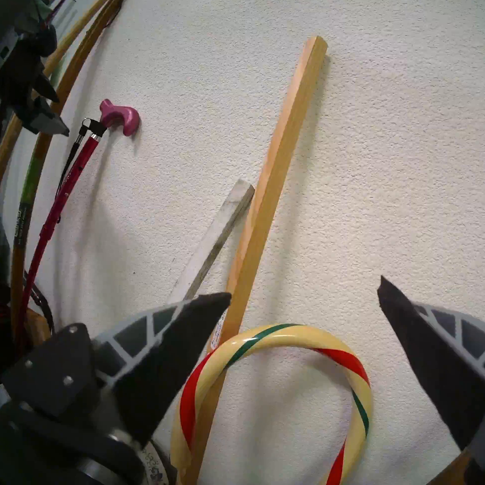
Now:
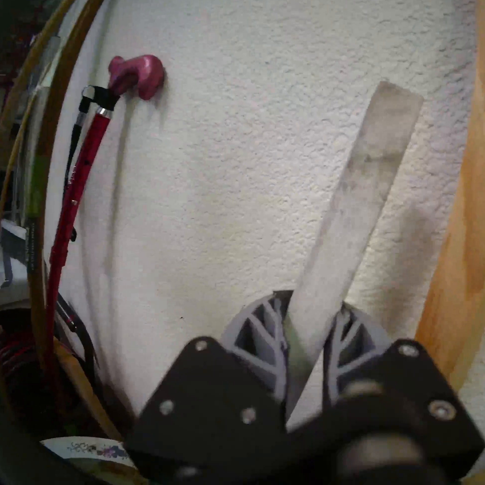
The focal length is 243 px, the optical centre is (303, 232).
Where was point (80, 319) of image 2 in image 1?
[43, 296]
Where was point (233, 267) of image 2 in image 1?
[170, 236]
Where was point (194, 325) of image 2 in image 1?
[143, 277]
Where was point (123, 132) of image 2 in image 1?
[106, 152]
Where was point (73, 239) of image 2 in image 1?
[58, 222]
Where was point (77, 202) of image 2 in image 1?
[68, 195]
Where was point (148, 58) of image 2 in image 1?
[130, 109]
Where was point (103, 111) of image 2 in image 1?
[94, 136]
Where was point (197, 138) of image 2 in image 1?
[156, 163]
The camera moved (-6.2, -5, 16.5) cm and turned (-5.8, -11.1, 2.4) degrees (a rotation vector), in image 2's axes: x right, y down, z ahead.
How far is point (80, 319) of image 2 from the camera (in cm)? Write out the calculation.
Match in image 1: (43, 296)
Lens distortion: too large to triangulate
Depth ≈ 41.6 cm
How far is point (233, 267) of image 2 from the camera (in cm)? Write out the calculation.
Match in image 1: (170, 236)
Lens distortion: small
With the camera's turn undone = (170, 236) rotated by (5.8, 11.1, -2.4) degrees = (226, 216)
Shift in y = 216 - 267 = -51 px
Pixels from centre = 216 - 232 = -16 px
Depth = (focal length * move down - pixels from centre * move ahead) / shift = (243 * (-5) - (-16) * 16.5) / (-51) = (-1215 - (-264)) / (-51) = -951 / (-51) = 18.6 cm
